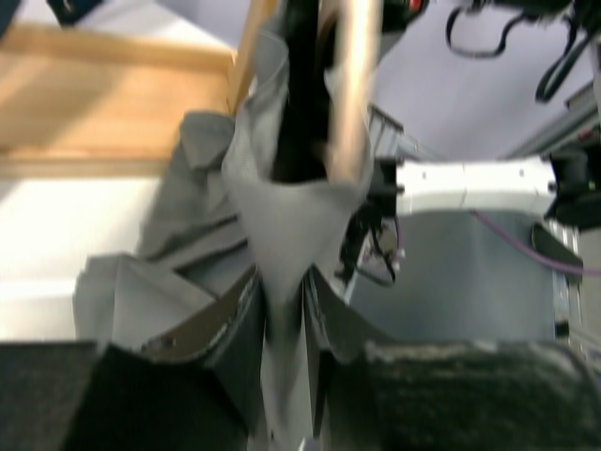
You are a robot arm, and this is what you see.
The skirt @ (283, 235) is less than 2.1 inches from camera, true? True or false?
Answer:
false
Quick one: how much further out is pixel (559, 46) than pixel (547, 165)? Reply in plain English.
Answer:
The front-to-back separation from pixel (547, 165) back to pixel (559, 46) is 4.8 inches.
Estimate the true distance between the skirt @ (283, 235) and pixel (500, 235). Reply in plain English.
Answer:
The direct distance between the skirt @ (283, 235) and pixel (500, 235) works out to 30.7 inches.
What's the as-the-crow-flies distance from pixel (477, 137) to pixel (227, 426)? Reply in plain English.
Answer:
From pixel (477, 137) to pixel (227, 426) it is 31.7 inches.
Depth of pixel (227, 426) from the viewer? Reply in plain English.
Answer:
From the look of it, pixel (227, 426) is 3.1 inches from the camera.
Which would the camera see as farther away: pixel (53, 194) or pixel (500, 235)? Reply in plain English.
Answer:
Of pixel (53, 194) and pixel (500, 235), the one sitting further away is pixel (500, 235).
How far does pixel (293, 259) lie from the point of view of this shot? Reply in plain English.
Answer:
Looking through the camera, pixel (293, 259) is about 4.9 inches away.
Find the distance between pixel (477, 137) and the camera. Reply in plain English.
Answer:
From the look of it, pixel (477, 137) is 29.5 inches from the camera.
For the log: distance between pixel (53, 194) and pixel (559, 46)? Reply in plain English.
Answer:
The distance from pixel (53, 194) to pixel (559, 46) is 30.9 inches.
